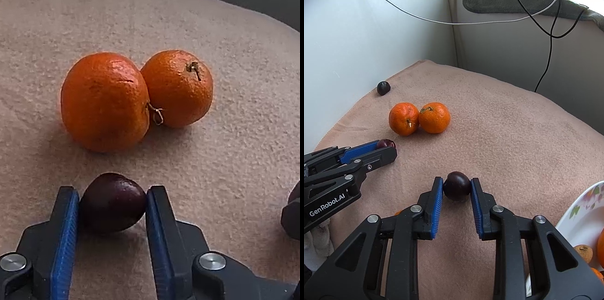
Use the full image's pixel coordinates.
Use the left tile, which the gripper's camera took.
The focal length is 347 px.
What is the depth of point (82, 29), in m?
0.196
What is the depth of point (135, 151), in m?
0.153
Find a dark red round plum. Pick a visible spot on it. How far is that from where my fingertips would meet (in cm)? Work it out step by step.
Where the fingertips would meet: pixel (112, 198), depth ≈ 13.1 cm
Dark red round plum: pixel (113, 202), depth ≈ 11.3 cm
Forward = object depth - fingertip depth = 11.3 - 13.1 = -1.8 cm
Right of the fingertips ≈ 0.0 cm
Down from the fingertips ≈ -0.3 cm
Straight-line distance = √(forward² + right² + down²) = √((-1.8)² + 0.0² + (-0.3)²) = 1.8 cm
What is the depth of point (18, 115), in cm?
14.8
